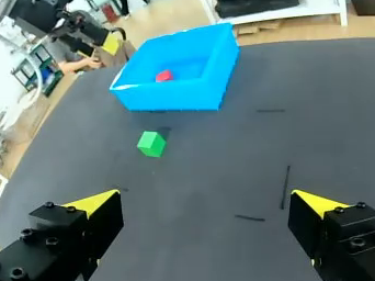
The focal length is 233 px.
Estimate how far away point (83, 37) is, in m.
1.00
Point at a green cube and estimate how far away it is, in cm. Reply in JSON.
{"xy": [150, 144], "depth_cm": 35.6}
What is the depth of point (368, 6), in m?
1.40
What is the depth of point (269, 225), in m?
0.24
